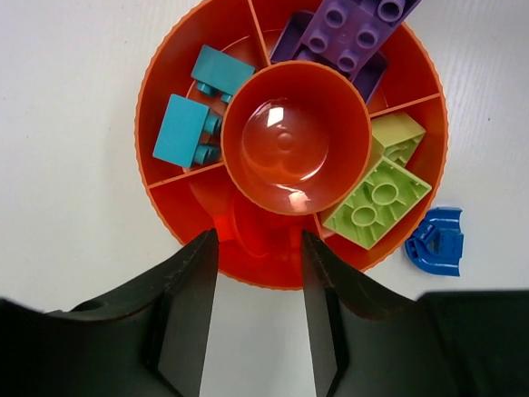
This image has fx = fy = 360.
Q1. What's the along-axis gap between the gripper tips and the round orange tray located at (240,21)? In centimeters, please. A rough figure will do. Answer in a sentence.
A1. Along the gripper's pointing direction, the round orange tray located at (240,21) lies ahead of the fingertips by 11cm.

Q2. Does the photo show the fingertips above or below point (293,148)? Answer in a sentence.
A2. In the photo, the fingertips are below point (293,148).

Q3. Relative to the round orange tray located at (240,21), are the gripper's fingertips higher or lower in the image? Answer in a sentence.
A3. The gripper's fingertips are lower in the image.

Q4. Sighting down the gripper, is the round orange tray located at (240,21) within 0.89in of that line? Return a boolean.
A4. false

